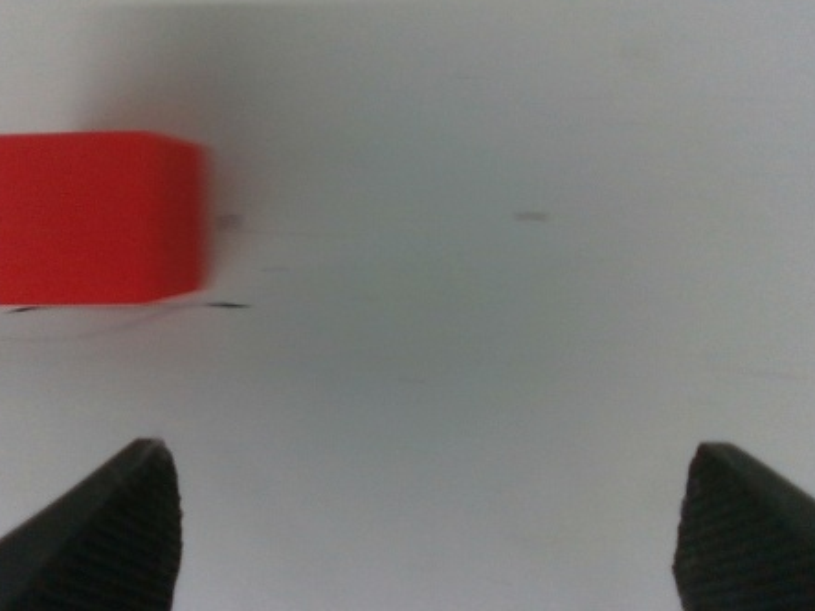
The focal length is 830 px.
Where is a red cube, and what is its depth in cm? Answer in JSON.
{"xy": [96, 217], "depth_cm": 23.4}
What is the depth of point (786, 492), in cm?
10.2
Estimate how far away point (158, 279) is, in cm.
24.8
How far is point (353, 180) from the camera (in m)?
0.29
